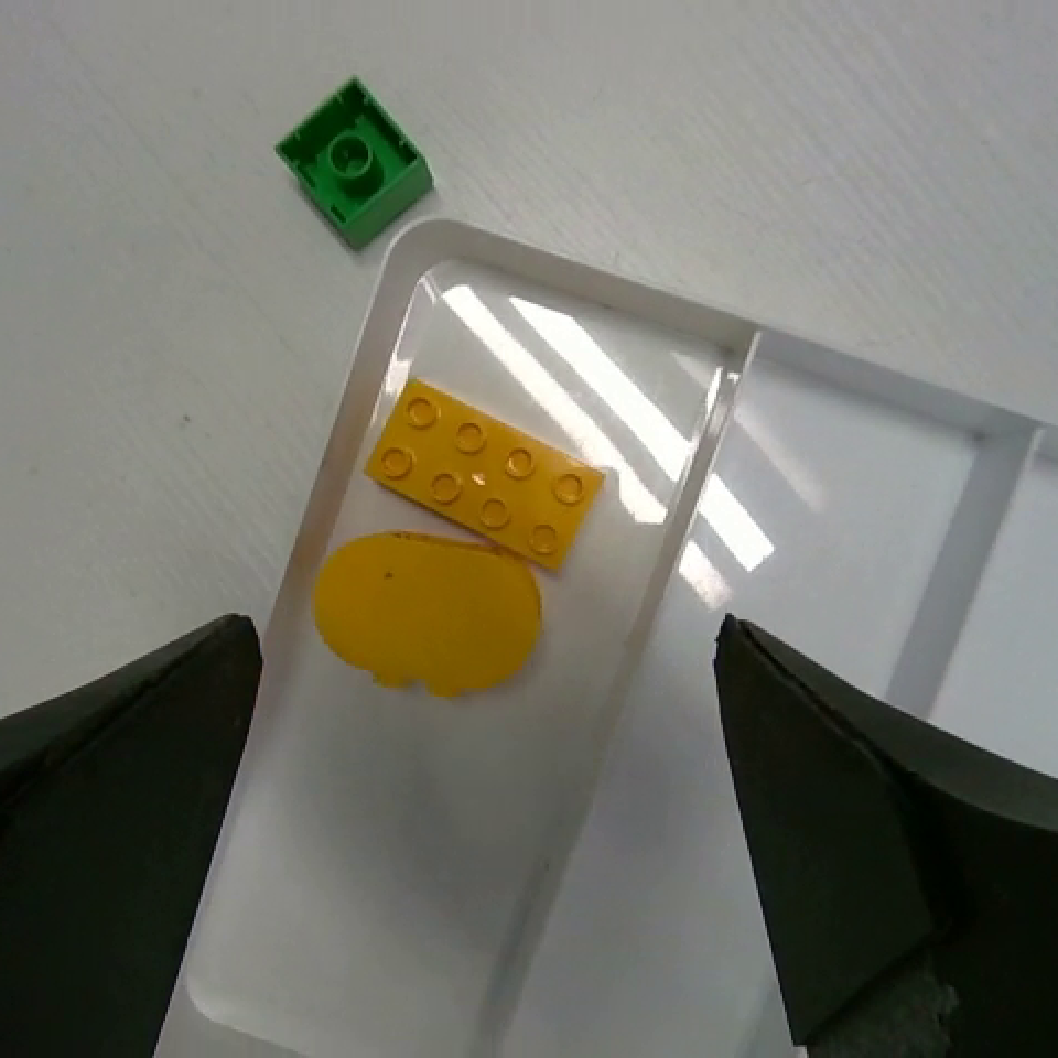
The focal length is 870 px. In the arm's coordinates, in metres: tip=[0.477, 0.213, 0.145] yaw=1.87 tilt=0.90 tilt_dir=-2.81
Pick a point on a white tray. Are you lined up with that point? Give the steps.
White tray: at (688, 519)
Where the gripper would land if lowered straight down: (512, 606)
Offset right in the image ≈ 0.052 m
Offset up in the image ≈ 0.026 m
Image right, in the arm's axes = (cos(yaw), sin(yaw)) = (cos(1.87), sin(1.87)) = (-0.295, 0.956)
Image up, in the arm's axes = (-sin(yaw), cos(yaw)) = (-0.956, -0.295)
Move = offset right * image right + offset up * image up = 0.052 * (-0.295, 0.956) + 0.026 * (-0.956, -0.295) = (-0.040, 0.042) m
Goal = tip + move = (0.477, 0.213) + (-0.040, 0.042) = (0.437, 0.255) m
Distance to move = sqrt((-0.040)^2 + 0.042^2) = 0.058 m
Lined up (within 0.02 m)? 0.058 >= 0.02, so no
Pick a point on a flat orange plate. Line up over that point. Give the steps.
Flat orange plate: at (488, 470)
Where the gripper would land if lowered straight down: (512, 606)
Offset right in the image ≈ -0.008 m
Offset up in the image ≈ 0.039 m
Image right, in the arm's axes = (cos(yaw), sin(yaw)) = (cos(1.87), sin(1.87)) = (-0.295, 0.956)
Image up, in the arm's axes = (-sin(yaw), cos(yaw)) = (-0.956, -0.295)
Move = offset right * image right + offset up * image up = -0.008 * (-0.295, 0.956) + 0.039 * (-0.956, -0.295) = (-0.035, -0.019) m
Goal = tip + move = (0.477, 0.213) + (-0.035, -0.019) = (0.442, 0.194) m
Distance to move = sqrt((-0.035)^2 + (-0.019)^2) = 0.040 m
Lined up before the move (within 0.02 m)? 0.040 >= 0.02, so no
